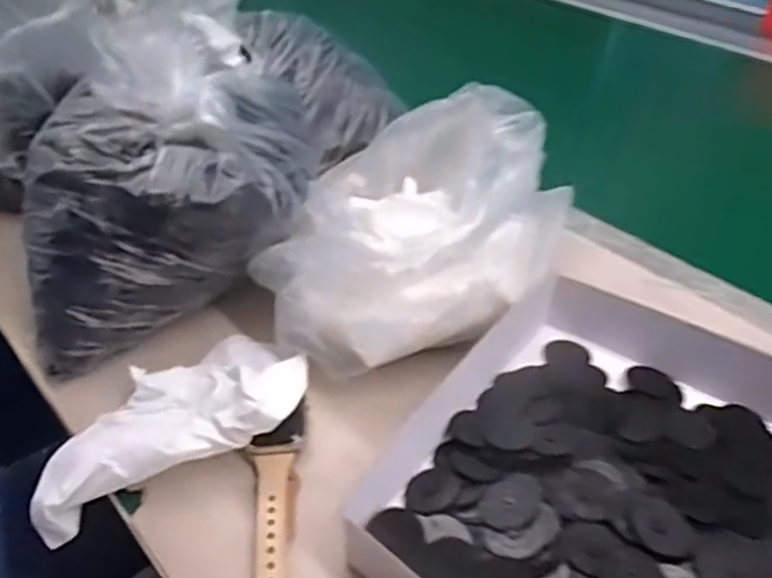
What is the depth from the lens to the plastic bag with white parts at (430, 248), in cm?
40.9
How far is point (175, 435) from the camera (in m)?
0.324
